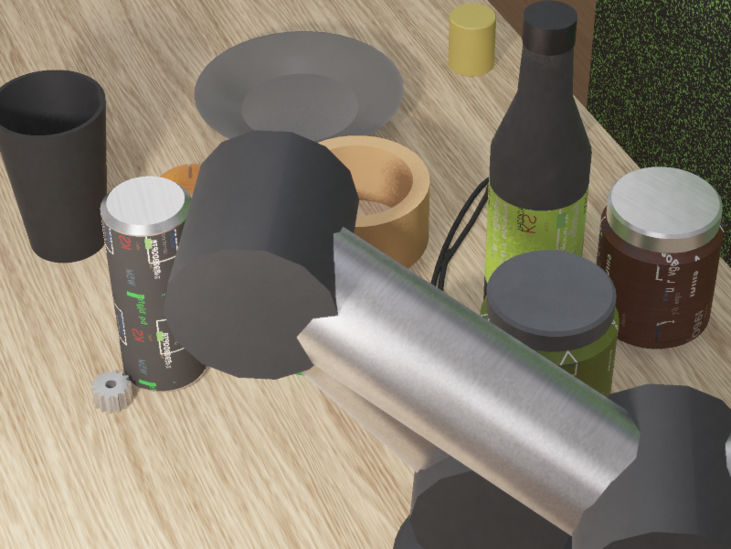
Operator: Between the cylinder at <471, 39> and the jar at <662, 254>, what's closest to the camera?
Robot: the jar
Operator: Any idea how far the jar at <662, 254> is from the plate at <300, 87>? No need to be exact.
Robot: roughly 0.4 metres
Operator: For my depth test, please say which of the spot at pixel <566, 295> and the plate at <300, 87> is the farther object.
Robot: the plate at <300, 87>
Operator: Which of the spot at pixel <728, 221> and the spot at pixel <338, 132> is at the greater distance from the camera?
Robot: the spot at pixel <728, 221>
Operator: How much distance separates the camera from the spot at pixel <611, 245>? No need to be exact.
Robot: roughly 1.0 metres
